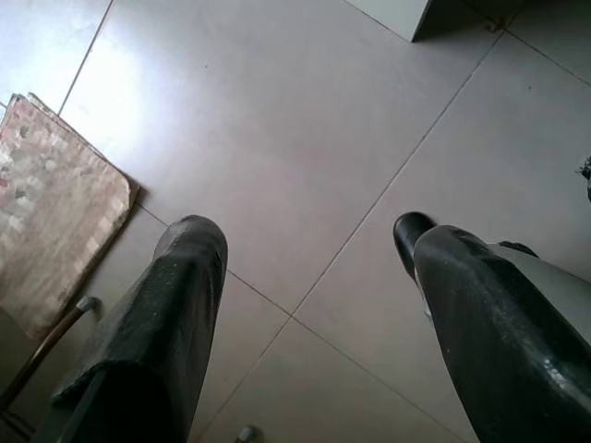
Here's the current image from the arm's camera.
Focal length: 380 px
How far is the spot at (458, 67) from me, looking through this camera?
Answer:
Approximately 59.3 cm.
Which has the larger depth value, the spot at (43, 221) or the spot at (328, 132)?
Answer:
It's the spot at (43, 221).
I'm wondering how far the spot at (479, 75) is from the spot at (159, 263).
Answer:
About 64.9 cm.
In this picture, how far from the camera is the spot at (159, 263)?
Answer:
Maybe 7.2 cm.
Distance of the spot at (479, 75) from the lens?
Answer:
Roughly 59.0 cm.
How far off is the spot at (442, 415) from whoever took this picture?
Answer:
That's 69.2 cm.
